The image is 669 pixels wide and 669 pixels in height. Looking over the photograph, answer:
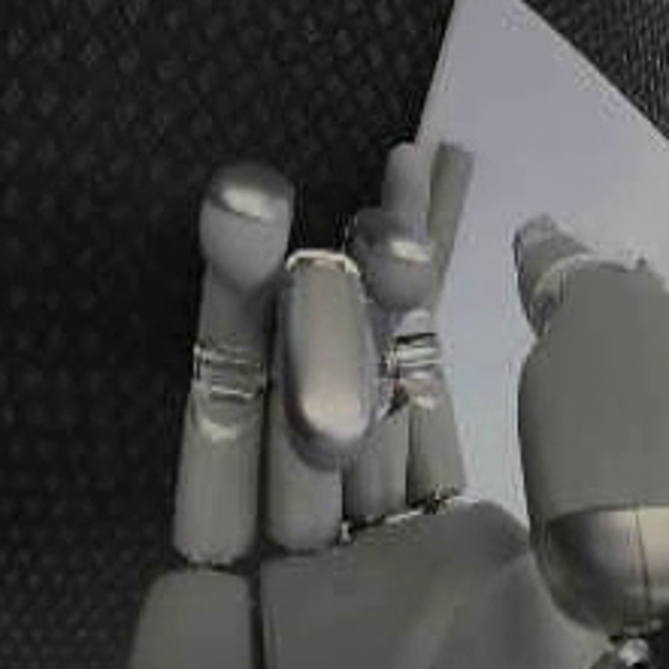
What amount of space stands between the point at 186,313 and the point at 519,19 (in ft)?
0.516

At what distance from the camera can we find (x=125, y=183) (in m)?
0.123

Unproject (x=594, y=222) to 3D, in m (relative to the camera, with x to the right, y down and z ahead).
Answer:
(0.141, -0.048, 0.186)

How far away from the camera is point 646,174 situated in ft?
0.620

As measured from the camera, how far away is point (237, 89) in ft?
0.398

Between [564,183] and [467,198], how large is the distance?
0.061 m

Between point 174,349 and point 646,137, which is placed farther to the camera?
point 646,137

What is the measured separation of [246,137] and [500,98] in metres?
0.100

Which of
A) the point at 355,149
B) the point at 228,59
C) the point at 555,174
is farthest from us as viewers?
the point at 555,174

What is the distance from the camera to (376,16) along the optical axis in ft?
0.400

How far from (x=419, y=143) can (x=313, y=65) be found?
4.4 centimetres

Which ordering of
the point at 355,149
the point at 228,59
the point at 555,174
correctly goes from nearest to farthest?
the point at 228,59, the point at 355,149, the point at 555,174

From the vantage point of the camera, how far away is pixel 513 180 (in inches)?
6.29

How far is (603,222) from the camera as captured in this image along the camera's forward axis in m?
0.189

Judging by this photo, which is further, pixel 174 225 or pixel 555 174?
pixel 555 174

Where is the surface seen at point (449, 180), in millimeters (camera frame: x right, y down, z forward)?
(39, -43, 133)

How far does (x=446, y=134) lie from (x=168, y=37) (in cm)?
10.2

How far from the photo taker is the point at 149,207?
0.128 meters

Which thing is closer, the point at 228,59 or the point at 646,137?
the point at 228,59

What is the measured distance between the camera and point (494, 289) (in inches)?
7.05

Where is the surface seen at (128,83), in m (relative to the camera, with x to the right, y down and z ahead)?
(-0.067, -0.057, 0.112)

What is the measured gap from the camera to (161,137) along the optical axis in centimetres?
12.1

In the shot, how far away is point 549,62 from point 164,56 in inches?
5.99
